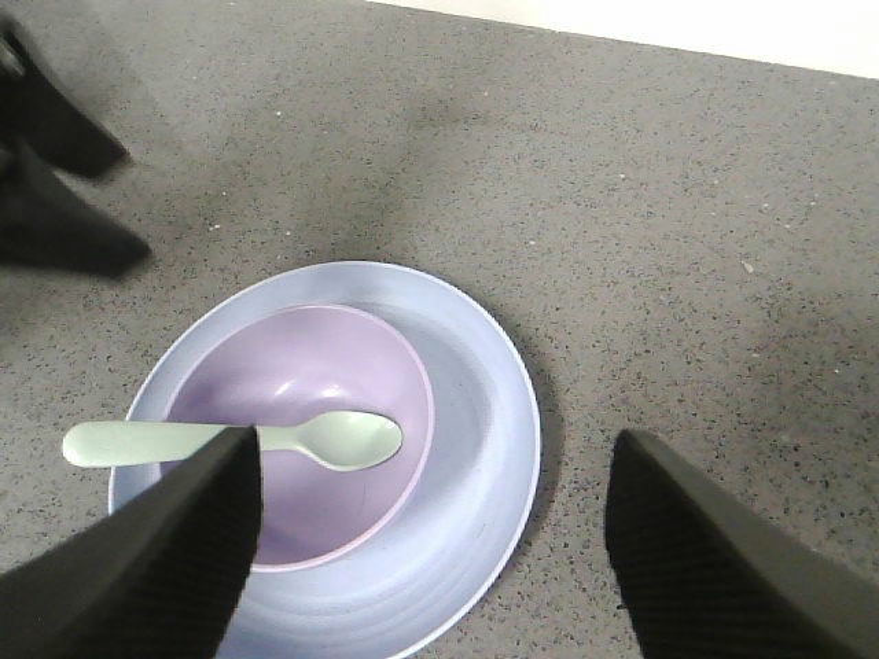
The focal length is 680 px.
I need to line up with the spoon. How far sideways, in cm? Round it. left: 5 cm
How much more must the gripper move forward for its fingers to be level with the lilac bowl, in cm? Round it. 24 cm
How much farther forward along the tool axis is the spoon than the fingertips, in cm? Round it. 21 cm
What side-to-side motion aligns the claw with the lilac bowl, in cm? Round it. left: 7 cm
